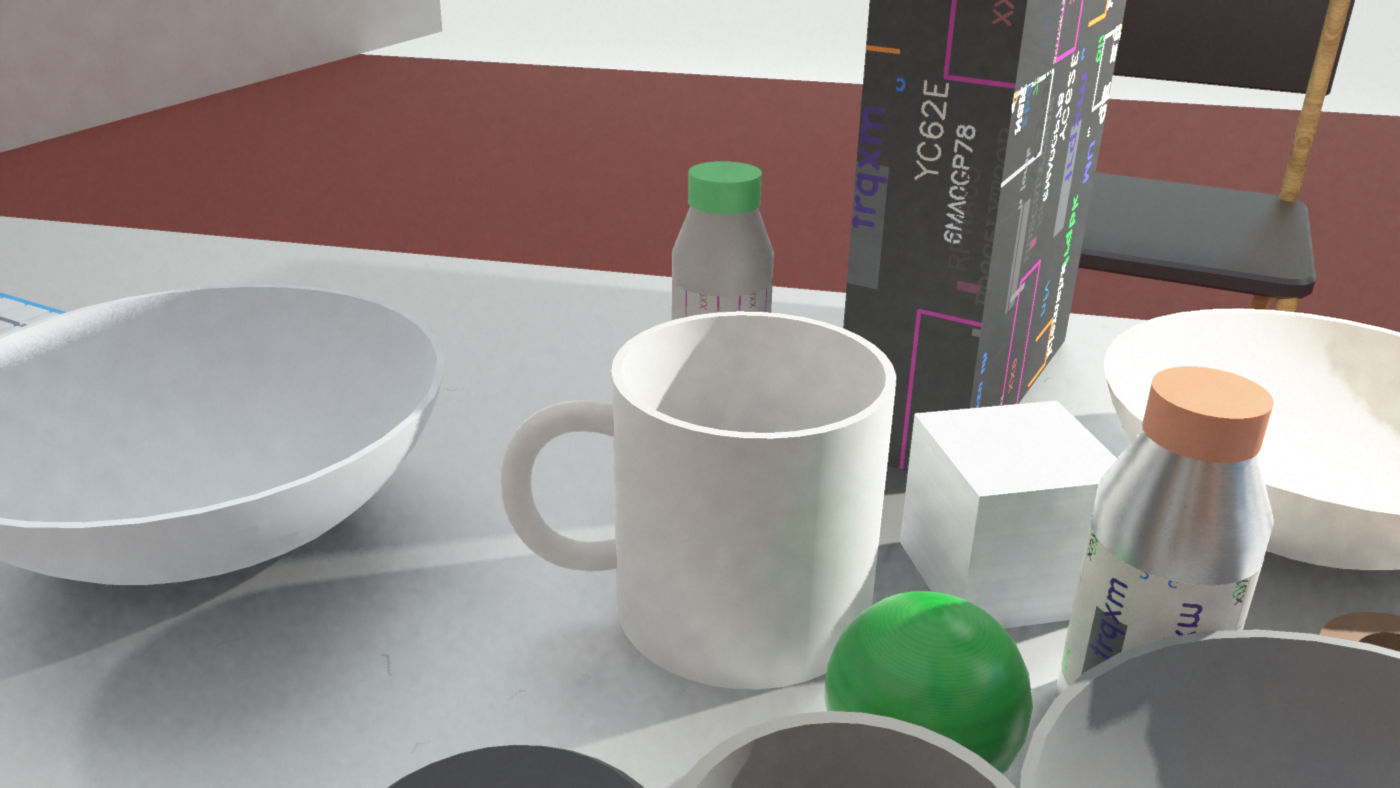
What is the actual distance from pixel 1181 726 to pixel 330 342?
14.36 inches

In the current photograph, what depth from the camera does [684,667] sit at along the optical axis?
0.362 metres

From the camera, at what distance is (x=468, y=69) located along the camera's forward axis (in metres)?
4.803

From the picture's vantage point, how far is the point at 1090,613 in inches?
12.83

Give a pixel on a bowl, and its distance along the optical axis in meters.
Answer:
[202,427], 0.486 meters

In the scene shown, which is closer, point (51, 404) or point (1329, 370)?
point (51, 404)

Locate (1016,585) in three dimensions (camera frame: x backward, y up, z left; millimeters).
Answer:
(-381, -64, -106)

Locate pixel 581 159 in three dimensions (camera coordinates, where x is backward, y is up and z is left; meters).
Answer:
(-3.640, 0.748, 0.378)

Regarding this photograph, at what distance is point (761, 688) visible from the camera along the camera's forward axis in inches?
14.18

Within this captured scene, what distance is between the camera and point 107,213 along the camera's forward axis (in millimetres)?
3107

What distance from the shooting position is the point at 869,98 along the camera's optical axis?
0.422m

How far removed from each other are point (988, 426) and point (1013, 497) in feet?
0.141

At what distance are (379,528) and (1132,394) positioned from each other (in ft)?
1.016

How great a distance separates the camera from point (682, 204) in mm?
3253

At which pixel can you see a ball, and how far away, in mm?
(935, 672), 293 mm

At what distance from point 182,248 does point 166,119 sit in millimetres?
3751

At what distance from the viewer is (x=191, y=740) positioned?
1.106ft

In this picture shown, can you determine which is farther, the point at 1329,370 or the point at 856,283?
the point at 1329,370

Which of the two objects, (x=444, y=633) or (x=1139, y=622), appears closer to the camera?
(x=1139, y=622)
